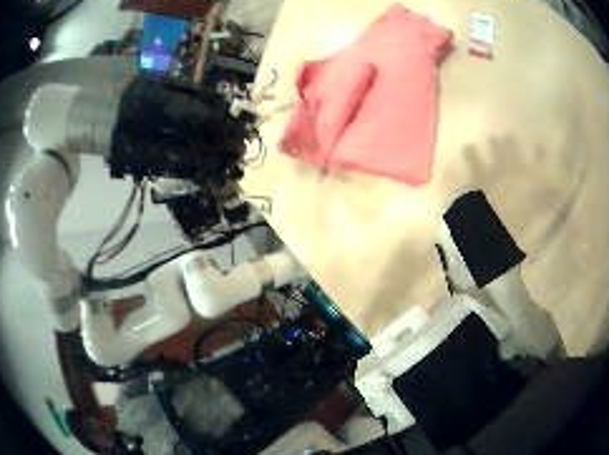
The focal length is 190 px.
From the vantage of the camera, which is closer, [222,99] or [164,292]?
[222,99]

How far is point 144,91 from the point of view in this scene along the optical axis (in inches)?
4.43

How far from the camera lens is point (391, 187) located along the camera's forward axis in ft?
0.977

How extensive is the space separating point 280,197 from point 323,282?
251mm

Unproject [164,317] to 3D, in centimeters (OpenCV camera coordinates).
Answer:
(-28.4, 19.9, 31.9)

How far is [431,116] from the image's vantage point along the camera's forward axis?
19.9 cm

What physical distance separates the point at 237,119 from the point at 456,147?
0.970 feet

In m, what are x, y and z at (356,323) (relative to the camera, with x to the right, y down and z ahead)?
(0.117, 0.221, 0.411)

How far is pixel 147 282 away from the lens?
1.135ft

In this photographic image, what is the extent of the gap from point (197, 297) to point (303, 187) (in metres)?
0.347

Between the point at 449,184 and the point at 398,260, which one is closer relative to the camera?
the point at 449,184

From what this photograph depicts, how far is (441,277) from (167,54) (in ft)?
7.747

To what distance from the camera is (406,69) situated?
0.619 feet

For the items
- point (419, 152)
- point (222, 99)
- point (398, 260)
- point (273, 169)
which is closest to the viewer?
point (222, 99)

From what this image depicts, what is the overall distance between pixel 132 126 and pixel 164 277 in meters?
0.358

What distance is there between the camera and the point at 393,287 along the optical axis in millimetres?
332

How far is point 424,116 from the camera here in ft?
0.670

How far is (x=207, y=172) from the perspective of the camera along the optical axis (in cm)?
18.8

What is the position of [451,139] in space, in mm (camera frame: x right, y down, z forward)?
(215, -118, 211)

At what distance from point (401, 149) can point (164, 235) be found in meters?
2.272

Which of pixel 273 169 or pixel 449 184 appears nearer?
pixel 449 184

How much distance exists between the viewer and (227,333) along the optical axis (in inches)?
62.91

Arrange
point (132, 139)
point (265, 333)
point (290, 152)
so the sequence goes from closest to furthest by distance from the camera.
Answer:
point (132, 139)
point (290, 152)
point (265, 333)
